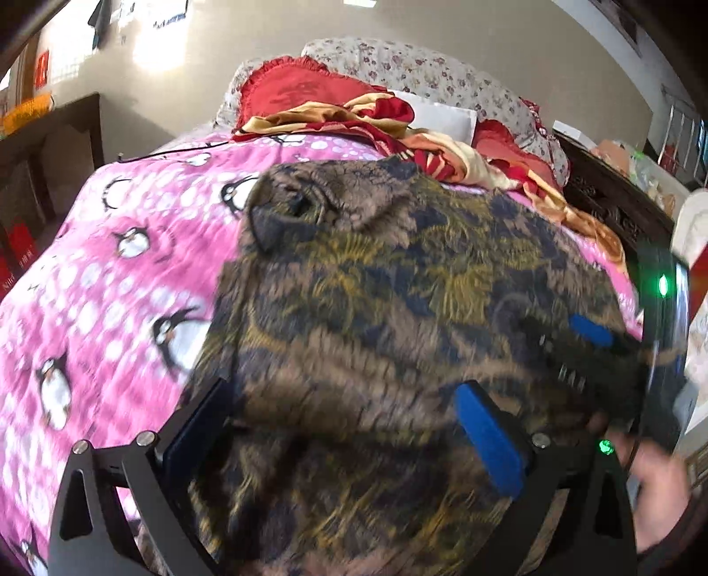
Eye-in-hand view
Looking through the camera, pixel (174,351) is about 14 cm away.
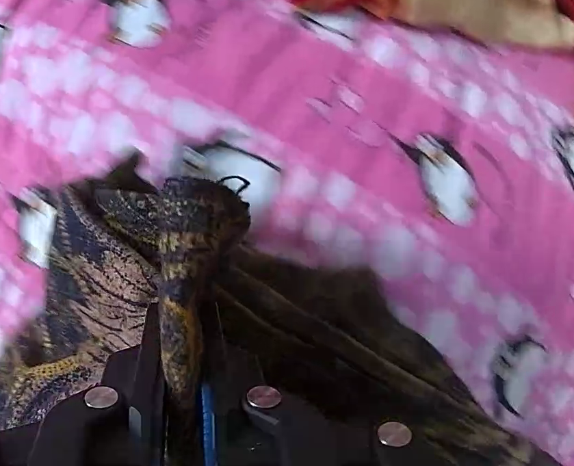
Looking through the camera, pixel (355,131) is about 20 cm away.
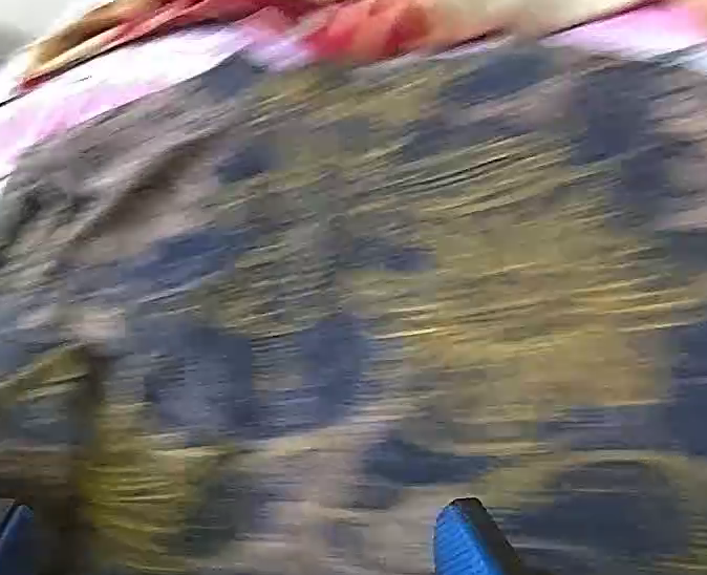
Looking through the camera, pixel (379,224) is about 23 cm away.
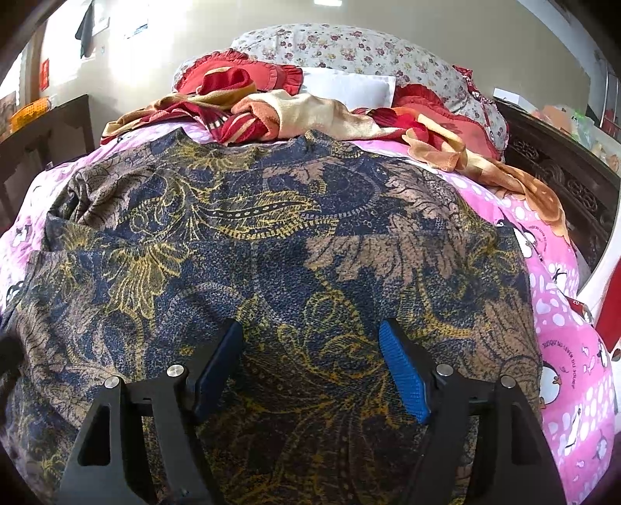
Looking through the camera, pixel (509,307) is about 10 cm away.
